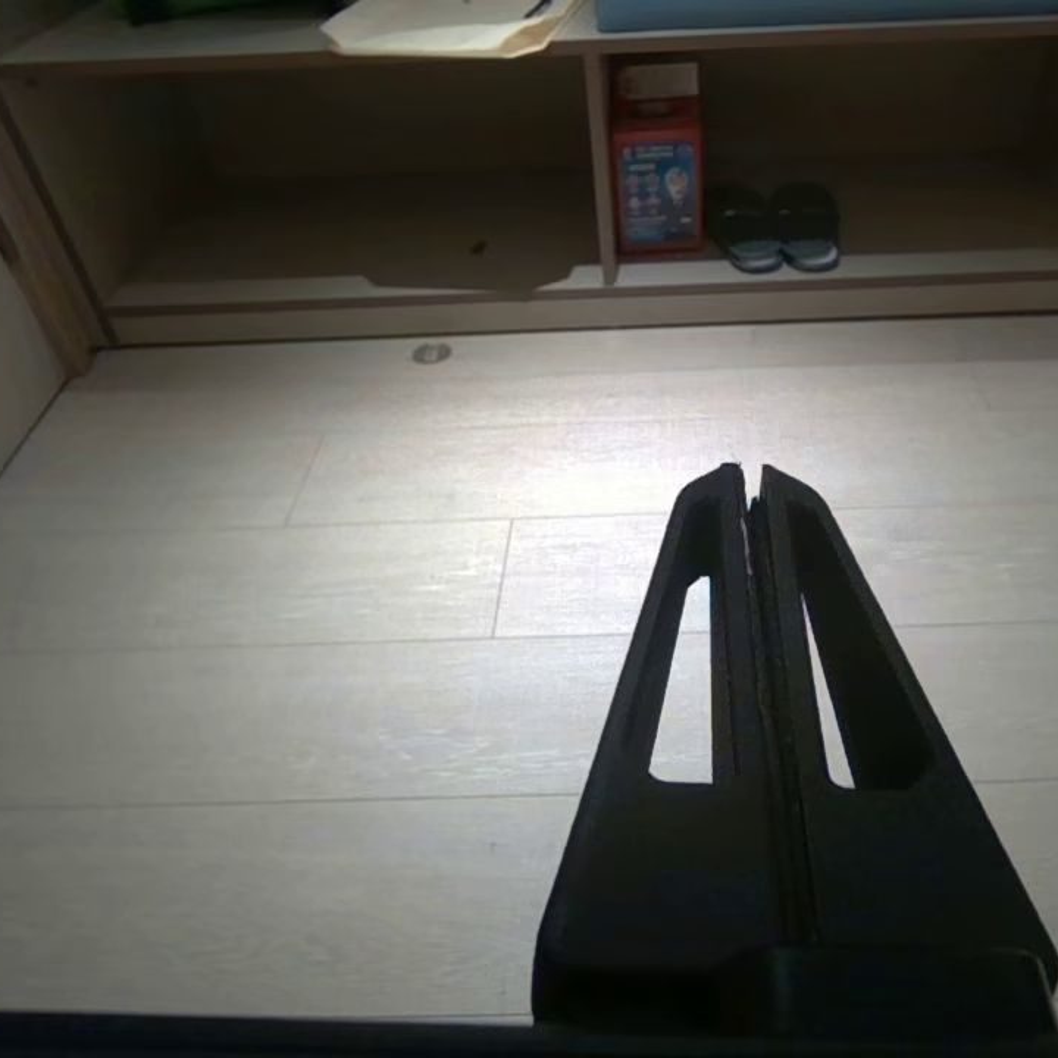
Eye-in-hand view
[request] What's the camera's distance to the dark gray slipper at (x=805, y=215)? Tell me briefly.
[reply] Approximately 155.2 centimeters.
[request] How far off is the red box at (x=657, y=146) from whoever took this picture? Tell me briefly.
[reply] 143.1 centimeters.
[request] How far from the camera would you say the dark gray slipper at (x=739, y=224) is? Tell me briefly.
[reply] 153.9 centimeters or so.
